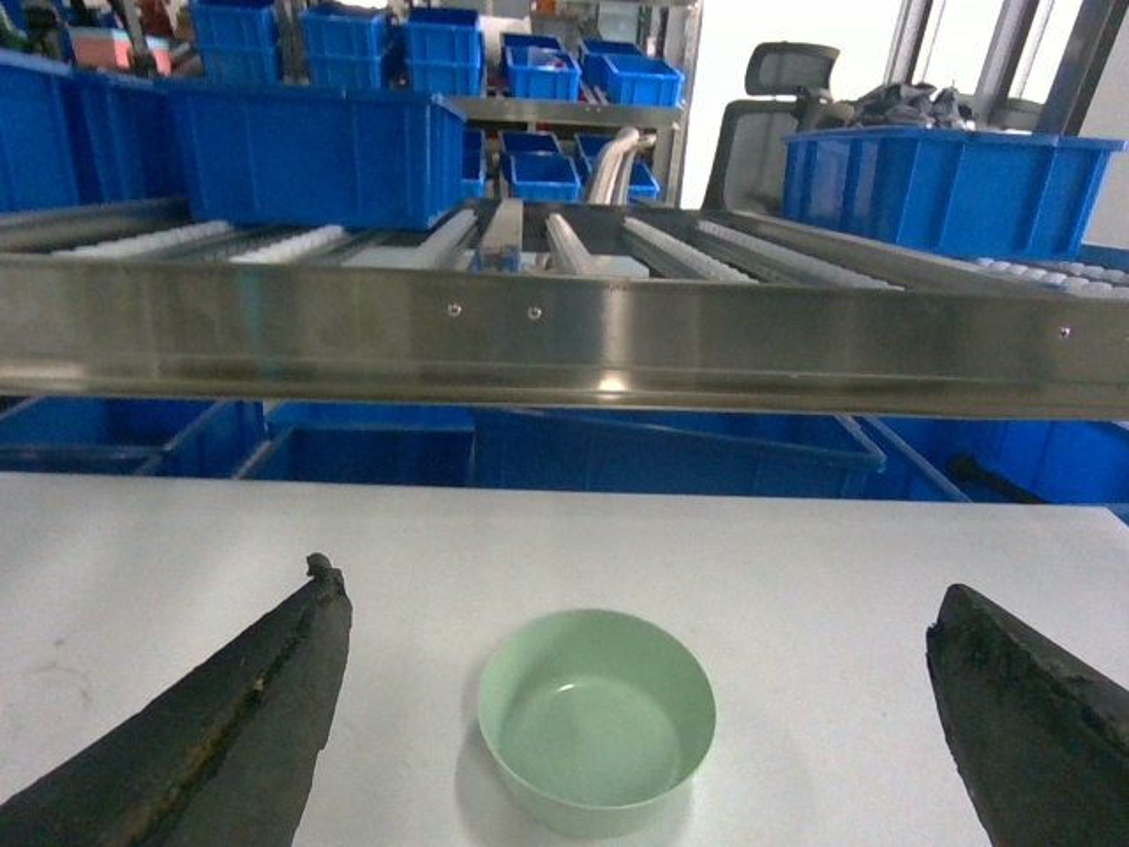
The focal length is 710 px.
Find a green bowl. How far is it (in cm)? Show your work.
Location: (597, 719)
Opposite edges: (530, 622), (660, 798)
Size in pixels = √((660 - 530)² + (798 - 622)²) = 219 px
Actual size ≈ 11.1 cm
Distance = focal length × actual size / size in pixels = 710 × 11.1 / 219 = 36.0 cm
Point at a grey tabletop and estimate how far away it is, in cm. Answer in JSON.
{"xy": [177, 547], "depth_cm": 50.0}
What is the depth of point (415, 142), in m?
0.91
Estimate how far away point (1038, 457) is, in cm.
112.1
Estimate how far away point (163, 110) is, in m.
0.97
